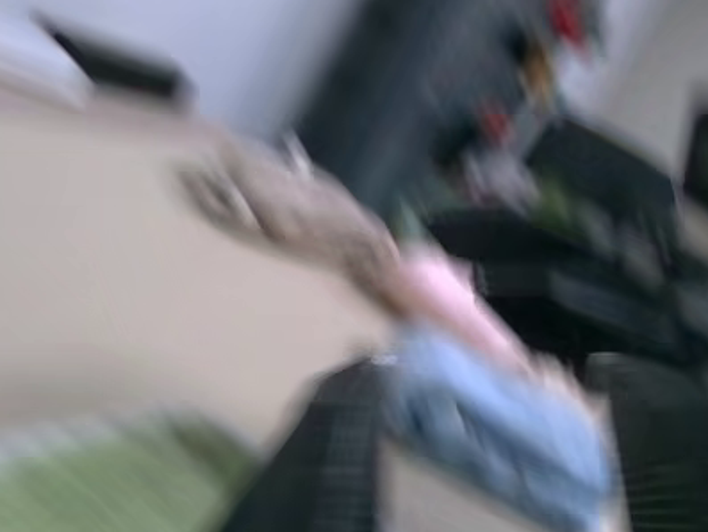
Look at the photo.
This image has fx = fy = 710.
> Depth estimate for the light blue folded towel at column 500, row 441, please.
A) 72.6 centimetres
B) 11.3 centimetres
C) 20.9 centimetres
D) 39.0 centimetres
D
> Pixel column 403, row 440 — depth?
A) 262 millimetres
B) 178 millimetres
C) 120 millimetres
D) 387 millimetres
D
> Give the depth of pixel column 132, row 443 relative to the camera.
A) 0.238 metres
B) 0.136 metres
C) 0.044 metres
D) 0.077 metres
A
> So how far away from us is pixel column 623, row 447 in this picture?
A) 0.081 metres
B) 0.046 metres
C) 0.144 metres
A
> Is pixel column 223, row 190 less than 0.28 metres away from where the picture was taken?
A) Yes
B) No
B
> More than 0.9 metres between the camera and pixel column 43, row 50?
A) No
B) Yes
A
